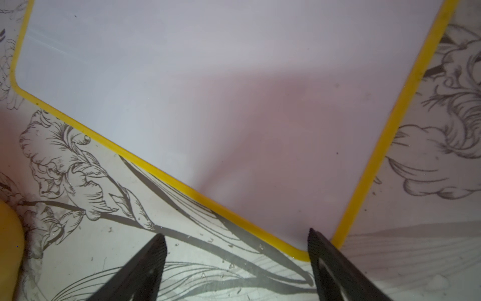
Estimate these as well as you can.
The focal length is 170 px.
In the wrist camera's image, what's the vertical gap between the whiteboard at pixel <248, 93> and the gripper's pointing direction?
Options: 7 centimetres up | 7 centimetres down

7 centimetres up

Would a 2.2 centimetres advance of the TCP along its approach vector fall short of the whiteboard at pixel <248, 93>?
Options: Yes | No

Yes

